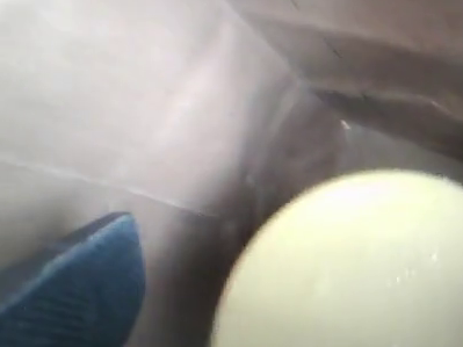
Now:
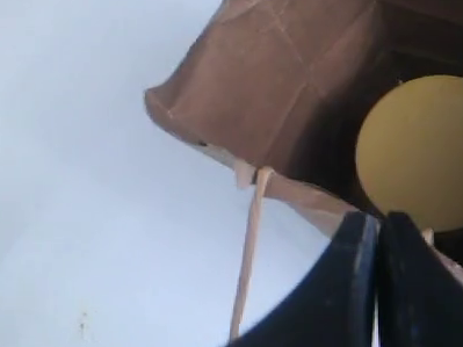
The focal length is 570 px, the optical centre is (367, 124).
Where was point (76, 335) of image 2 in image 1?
out of view
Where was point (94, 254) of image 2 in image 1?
out of view
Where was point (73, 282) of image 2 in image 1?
out of view
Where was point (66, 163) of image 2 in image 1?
out of view
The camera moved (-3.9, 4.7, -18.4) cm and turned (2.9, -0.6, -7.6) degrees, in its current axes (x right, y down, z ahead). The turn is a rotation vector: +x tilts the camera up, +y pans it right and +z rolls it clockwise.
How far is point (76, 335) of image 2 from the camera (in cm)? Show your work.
Match in image 1: out of view, so can't triangulate
Estimated depth ≈ 48.9 cm
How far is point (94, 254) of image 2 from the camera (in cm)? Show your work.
Match in image 1: out of view, so can't triangulate
Estimated depth ≈ 51.2 cm
